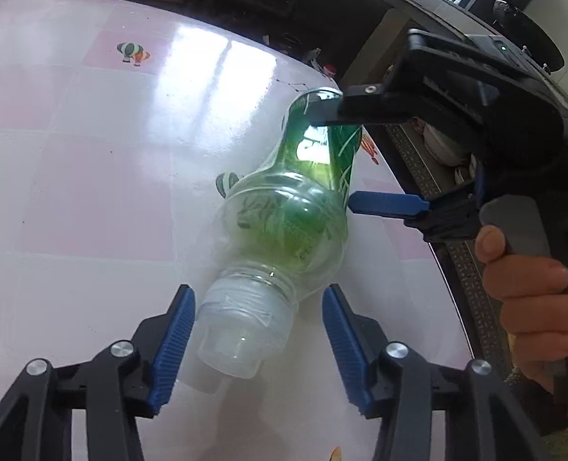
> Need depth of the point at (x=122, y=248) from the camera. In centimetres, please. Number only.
14.6
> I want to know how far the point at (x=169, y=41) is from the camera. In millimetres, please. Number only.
283
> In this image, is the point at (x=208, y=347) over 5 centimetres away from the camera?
yes
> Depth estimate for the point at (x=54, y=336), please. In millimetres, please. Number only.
104
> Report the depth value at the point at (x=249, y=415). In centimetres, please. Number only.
13.2
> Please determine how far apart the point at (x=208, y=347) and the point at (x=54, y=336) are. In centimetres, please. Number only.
7.7
